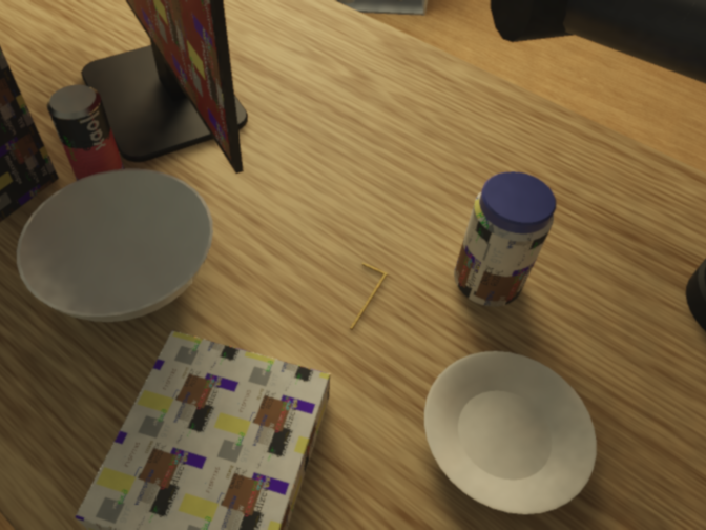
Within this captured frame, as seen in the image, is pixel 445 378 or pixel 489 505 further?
pixel 445 378

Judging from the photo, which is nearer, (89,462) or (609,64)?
(89,462)

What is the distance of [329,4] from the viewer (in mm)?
997

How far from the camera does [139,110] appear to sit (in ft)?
2.646

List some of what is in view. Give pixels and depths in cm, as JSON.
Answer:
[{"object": "jar", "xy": [504, 238], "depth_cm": 57.2}, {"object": "bowl", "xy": [116, 244], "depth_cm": 68.0}, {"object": "hex key", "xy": [372, 293], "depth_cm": 66.0}]

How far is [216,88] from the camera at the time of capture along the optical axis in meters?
0.561

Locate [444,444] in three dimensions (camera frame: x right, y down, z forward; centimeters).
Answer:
(8.0, 15.7, 55.5)

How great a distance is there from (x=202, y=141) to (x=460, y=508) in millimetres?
522

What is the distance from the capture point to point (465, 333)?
64.1 centimetres

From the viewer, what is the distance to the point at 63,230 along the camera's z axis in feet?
2.147

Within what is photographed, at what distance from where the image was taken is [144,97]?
824mm

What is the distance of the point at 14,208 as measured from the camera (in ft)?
2.305

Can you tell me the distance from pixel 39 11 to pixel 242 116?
16.44 inches

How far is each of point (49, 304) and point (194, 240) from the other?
16.0 cm

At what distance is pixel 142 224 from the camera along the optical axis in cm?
68.9

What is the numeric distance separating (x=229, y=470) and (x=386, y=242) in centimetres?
31.5

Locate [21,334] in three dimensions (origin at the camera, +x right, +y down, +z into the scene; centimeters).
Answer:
(-32.8, 6.9, 61.1)

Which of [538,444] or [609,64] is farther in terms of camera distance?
[609,64]
